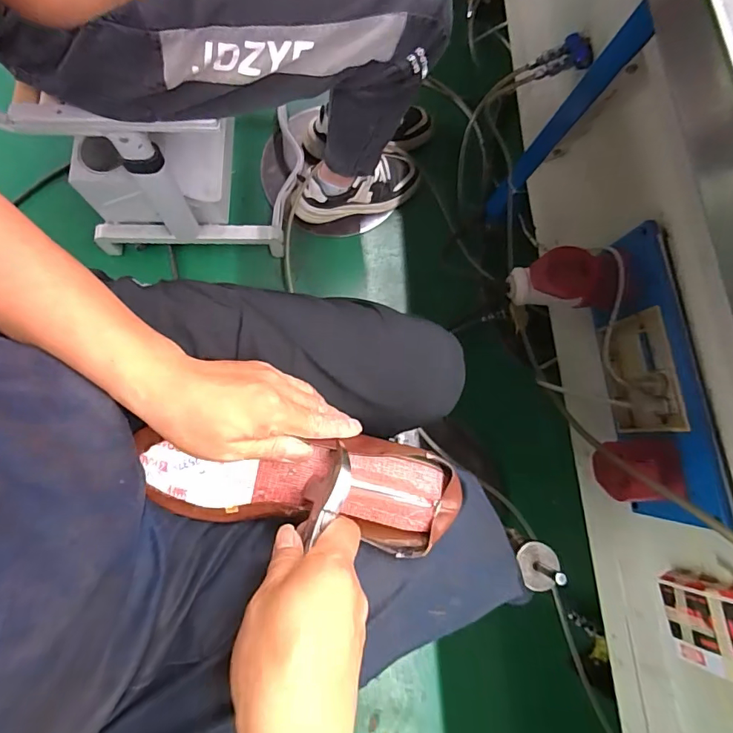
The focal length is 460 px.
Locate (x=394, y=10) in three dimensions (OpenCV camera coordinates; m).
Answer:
(0.030, -0.409, 0.492)

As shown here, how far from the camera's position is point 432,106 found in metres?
1.047

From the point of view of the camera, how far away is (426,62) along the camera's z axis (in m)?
0.568

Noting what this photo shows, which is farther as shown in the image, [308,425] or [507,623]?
[507,623]

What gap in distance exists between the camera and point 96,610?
271mm

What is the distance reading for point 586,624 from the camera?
94.7cm

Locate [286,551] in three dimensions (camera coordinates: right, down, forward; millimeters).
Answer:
(-56, 118, 314)

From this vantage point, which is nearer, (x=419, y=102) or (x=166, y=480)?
(x=166, y=480)

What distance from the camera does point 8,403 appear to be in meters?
0.242

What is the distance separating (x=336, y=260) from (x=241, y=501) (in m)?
0.741

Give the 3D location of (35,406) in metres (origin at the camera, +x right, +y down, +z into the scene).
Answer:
(-0.199, 0.023, 0.262)

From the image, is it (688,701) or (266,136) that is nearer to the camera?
(688,701)

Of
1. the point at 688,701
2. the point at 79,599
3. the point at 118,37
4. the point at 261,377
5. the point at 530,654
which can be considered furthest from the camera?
the point at 530,654

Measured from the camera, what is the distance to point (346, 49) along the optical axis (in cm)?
50.2

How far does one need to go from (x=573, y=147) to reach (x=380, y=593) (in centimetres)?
70.4

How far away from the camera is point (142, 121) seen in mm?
532

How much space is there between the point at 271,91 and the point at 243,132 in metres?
0.541

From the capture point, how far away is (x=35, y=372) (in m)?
0.276

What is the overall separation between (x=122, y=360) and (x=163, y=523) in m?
0.132

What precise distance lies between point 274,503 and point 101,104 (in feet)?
1.675

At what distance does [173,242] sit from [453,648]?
0.986m

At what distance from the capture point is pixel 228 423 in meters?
0.309

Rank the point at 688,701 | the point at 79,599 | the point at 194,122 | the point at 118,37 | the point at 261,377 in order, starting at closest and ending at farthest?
the point at 79,599 < the point at 261,377 < the point at 118,37 < the point at 194,122 < the point at 688,701
